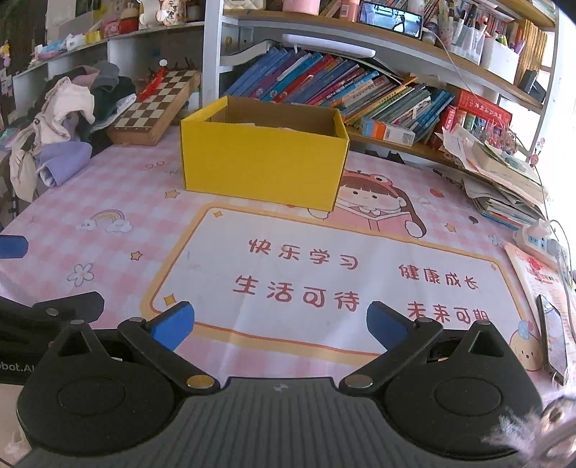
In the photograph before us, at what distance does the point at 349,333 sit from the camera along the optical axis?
0.812ft

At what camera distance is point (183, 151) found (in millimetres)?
368

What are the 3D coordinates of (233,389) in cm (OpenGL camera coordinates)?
(-1.0, -3.2, -5.1)

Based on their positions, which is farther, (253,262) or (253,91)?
(253,91)

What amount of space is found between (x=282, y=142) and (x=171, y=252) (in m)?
0.200

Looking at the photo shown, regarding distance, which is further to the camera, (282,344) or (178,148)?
(178,148)

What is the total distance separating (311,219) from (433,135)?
54.4 cm

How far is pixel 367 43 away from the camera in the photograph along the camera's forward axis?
616 millimetres

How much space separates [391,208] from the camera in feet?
1.435

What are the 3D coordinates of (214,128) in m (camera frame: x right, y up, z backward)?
(-0.087, 0.151, -0.338)

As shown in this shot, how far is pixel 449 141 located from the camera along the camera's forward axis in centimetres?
53.1

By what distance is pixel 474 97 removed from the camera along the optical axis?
0.545m

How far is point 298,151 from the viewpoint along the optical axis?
0.346 metres

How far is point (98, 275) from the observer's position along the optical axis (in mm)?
263

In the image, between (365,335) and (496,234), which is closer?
(365,335)

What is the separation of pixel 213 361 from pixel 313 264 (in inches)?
6.37

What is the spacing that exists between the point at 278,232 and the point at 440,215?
1.071 ft
